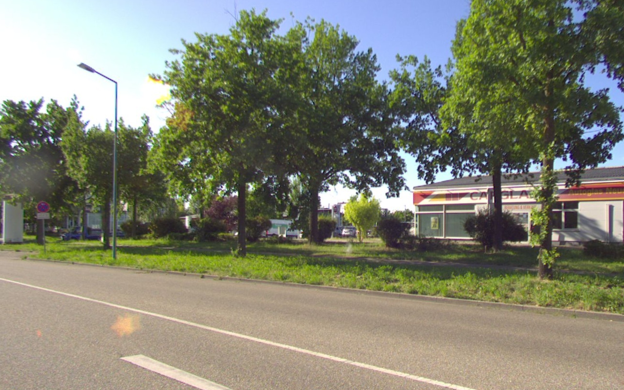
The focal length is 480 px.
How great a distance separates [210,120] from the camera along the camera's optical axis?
17.0 metres

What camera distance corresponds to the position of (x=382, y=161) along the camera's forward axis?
31625 mm

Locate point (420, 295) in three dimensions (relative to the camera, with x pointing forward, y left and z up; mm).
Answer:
(11225, -2613, -2328)

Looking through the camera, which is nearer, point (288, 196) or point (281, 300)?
point (281, 300)

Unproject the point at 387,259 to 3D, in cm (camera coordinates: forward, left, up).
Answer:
(2177, -351, -287)

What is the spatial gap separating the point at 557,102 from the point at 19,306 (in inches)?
468

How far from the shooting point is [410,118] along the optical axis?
2749 centimetres

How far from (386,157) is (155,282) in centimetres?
1522

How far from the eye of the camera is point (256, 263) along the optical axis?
18972mm

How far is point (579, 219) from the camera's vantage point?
28227mm

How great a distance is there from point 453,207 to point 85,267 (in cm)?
2394

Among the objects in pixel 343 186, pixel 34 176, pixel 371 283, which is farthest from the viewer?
pixel 34 176

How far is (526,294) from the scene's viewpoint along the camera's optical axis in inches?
392

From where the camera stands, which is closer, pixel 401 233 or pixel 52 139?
pixel 401 233

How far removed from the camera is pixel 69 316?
8895 mm

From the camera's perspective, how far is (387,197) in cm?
2873

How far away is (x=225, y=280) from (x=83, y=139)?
56.4 feet

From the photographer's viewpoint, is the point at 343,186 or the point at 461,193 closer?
the point at 343,186

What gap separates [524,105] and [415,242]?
46.1ft

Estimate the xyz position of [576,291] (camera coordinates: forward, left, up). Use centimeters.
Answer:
(983, -572, -203)

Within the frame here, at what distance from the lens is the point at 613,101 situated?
32.7ft

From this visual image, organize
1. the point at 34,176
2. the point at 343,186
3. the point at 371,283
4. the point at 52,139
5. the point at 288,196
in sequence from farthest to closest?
the point at 34,176
the point at 52,139
the point at 343,186
the point at 288,196
the point at 371,283

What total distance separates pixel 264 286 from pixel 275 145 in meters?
8.08
